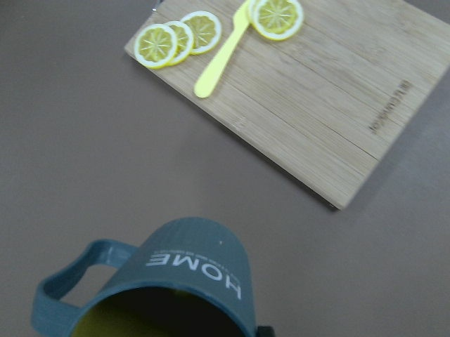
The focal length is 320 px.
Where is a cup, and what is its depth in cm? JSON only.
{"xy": [190, 281], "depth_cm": 13.0}
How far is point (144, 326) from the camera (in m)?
0.17
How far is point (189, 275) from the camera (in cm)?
13.3
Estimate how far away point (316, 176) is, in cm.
34.8
